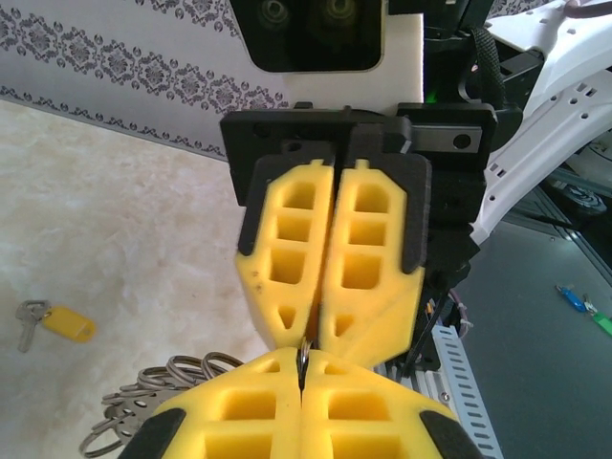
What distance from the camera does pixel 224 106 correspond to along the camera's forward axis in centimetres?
65.7

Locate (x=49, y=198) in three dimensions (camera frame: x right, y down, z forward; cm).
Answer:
(-30.3, -4.1, 45.0)

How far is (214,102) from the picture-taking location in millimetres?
654

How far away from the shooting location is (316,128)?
0.436ft

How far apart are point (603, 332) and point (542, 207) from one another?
396 millimetres

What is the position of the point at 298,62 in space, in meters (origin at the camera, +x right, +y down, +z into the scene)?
(0.000, -0.053, 0.118)

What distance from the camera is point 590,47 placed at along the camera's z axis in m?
0.256

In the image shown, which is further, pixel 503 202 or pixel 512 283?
pixel 512 283

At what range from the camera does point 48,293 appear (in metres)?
0.362

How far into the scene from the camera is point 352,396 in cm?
7.2

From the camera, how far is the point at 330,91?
0.135m

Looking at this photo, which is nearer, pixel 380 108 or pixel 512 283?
pixel 380 108

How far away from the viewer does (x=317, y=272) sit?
0.103 metres

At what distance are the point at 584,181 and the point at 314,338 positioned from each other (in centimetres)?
140.5

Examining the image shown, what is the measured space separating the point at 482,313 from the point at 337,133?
51.1 centimetres

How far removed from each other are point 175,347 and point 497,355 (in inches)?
16.03

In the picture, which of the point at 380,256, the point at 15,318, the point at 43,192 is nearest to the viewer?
the point at 380,256

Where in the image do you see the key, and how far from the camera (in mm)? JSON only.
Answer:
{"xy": [57, 323], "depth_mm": 340}
